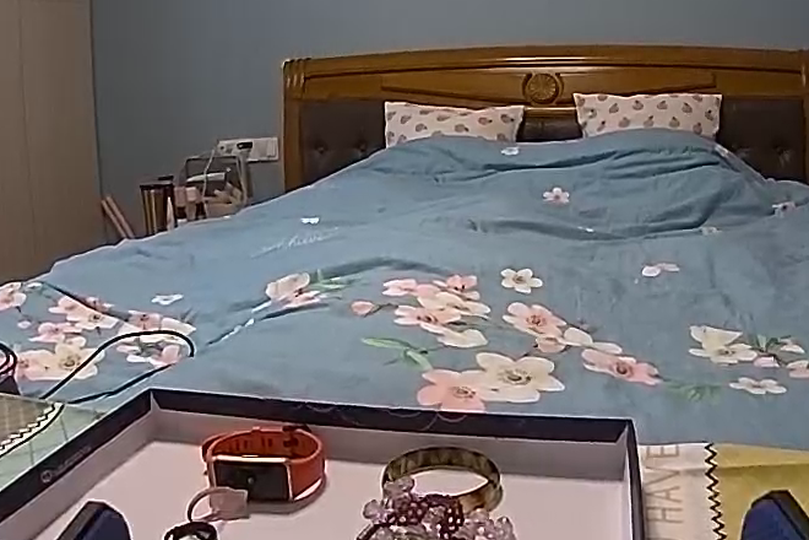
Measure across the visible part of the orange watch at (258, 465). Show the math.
Actual span ≈ 6.3 cm
Edge pixels: (206, 465), (324, 465)
Apparent span = 324 − 206 = 118 px
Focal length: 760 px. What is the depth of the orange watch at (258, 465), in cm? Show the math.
Depth = focal length × actual span ÷ apparent span = 760 × 6.3 ÷ 118 = 40.6 cm
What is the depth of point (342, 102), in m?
2.478
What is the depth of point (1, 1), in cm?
230.7
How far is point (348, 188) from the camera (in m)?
1.963
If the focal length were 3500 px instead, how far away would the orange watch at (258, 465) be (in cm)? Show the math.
Depth = focal length × actual span ÷ apparent span = 3500 × 6.3 ÷ 118 = 186.9 cm
